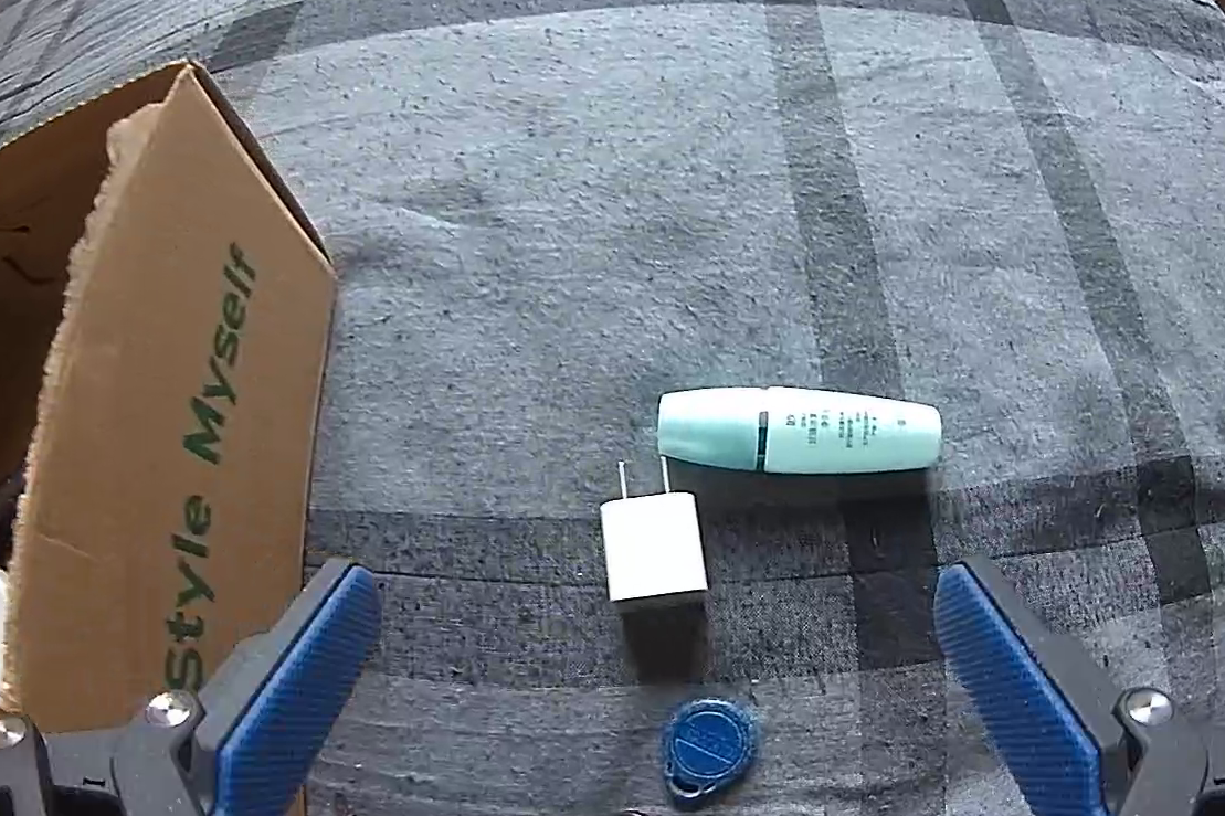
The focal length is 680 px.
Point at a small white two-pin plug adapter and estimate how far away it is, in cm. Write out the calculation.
Location: (653, 555)
Endpoints: (602, 538), (699, 527)
Apparent span = √((699 - 602)² + (538 - 527)²) = 98 px
True span ≈ 2.7 cm
Distance = focal length × true span / apparent span = 680 × 2.7 / 98 = 18.7 cm
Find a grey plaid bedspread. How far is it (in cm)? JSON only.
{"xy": [647, 62], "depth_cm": 29.2}
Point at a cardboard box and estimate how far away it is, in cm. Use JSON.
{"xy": [107, 306], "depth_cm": 11.8}
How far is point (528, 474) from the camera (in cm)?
21.6
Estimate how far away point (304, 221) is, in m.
0.218
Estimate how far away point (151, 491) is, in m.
0.129
